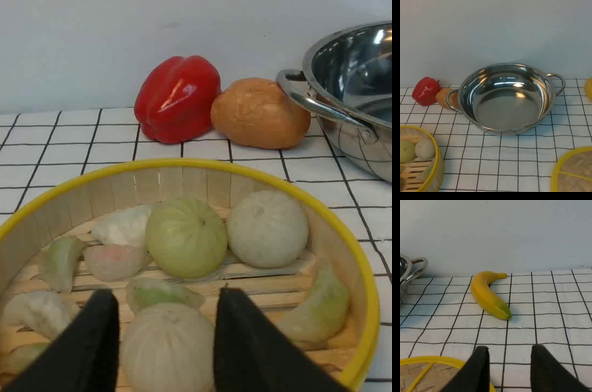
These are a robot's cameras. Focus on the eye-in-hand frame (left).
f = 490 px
range the spot at pixel (104, 303) to the steamer at (154, 166) - 27 cm
the steamer at (154, 166) distance from viewpoint - 37 cm
the spot at pixel (320, 162) depth - 45 cm
the spot at pixel (330, 31) z-depth - 52 cm
measured distance the spot at pixel (86, 133) to the spot at pixel (102, 48) - 9 cm
